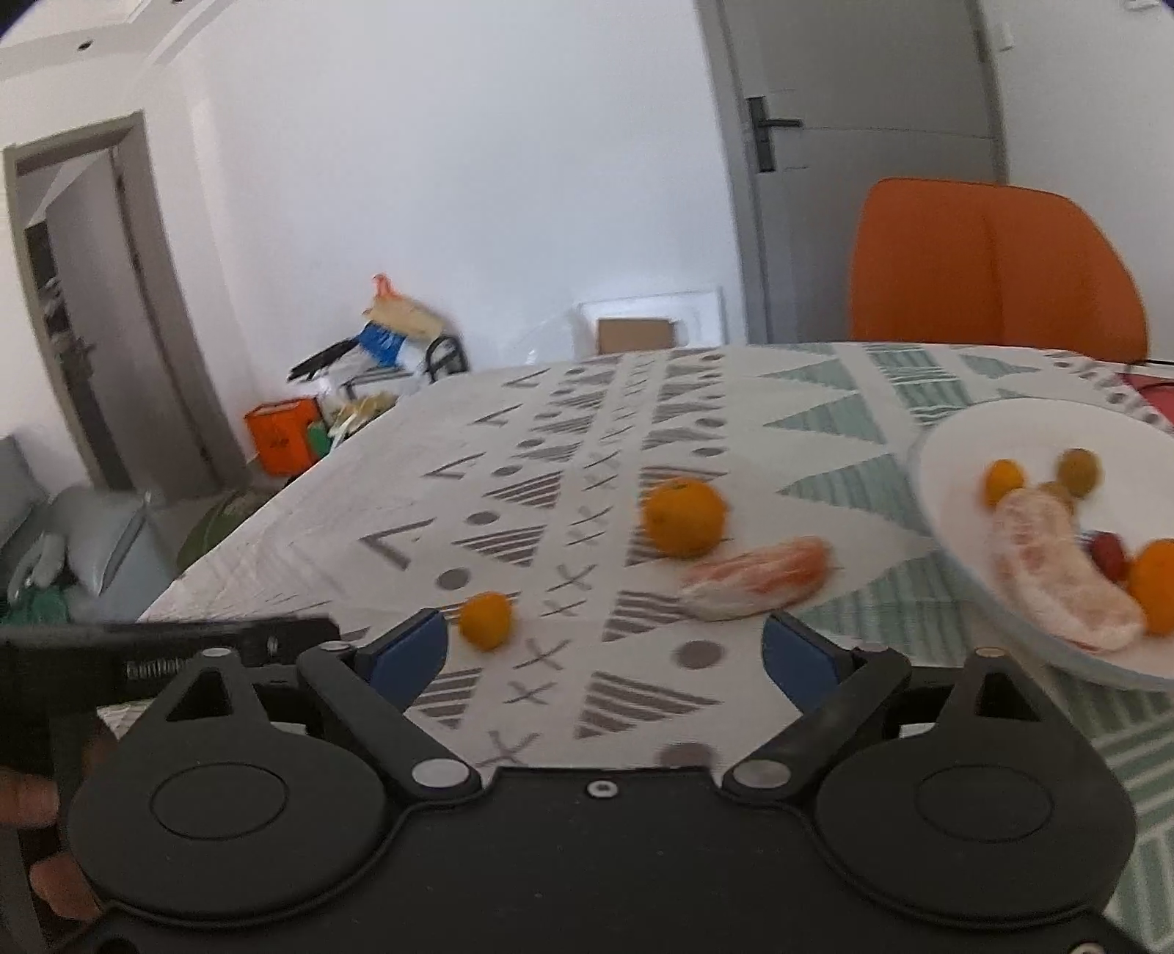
Input: If the small orange kumquat-sized fruit at column 486, row 621 got shoved away from the peeled pinkish citrus segment, would it move to the right from the camera's view? Answer in JSON.
Output: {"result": "no"}
Input: If this photo were mirrored horizontally, which would appear on the left, the peeled pinkish citrus segment or the small orange kumquat-sized fruit at column 486, row 621? Answer in JSON.
Output: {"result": "the peeled pinkish citrus segment"}
